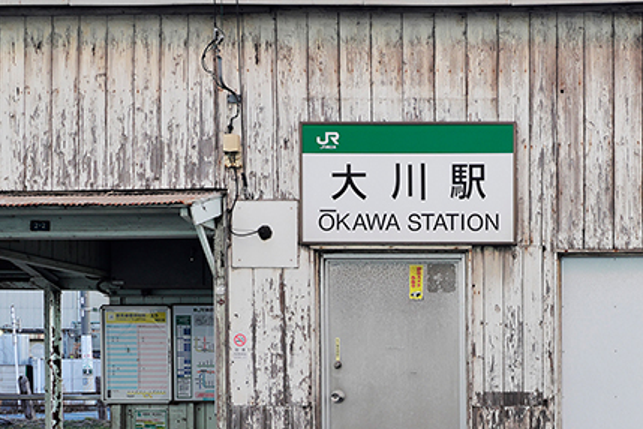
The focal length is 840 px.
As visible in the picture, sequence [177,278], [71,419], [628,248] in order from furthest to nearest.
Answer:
1. [71,419]
2. [177,278]
3. [628,248]

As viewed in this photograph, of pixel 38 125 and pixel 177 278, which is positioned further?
pixel 177 278

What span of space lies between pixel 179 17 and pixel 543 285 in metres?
3.37

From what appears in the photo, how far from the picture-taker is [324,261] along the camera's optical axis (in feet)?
20.5

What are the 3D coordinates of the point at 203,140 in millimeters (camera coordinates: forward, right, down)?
(6371, -859, -548)

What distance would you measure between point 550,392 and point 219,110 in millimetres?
3206

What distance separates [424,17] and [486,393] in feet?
9.26

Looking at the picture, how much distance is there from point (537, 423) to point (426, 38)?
296 cm

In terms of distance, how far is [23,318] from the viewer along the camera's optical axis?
4577cm

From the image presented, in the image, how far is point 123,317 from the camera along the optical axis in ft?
29.7

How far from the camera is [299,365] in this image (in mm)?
6204

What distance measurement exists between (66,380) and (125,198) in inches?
1255

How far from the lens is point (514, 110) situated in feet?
19.9

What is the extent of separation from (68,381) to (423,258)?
33.0 m

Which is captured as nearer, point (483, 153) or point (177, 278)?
point (483, 153)

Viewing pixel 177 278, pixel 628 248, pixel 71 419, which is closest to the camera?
pixel 628 248

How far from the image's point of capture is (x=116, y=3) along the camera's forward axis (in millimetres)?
6327

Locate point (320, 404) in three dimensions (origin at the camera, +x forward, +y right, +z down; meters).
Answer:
(6.18, 0.00, 1.39)

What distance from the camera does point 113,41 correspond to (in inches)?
257

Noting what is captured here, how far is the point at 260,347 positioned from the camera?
6.25m

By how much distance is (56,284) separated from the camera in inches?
369

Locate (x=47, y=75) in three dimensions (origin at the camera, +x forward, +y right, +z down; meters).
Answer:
(6.59, -2.02, -1.03)

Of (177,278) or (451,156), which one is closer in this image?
(451,156)
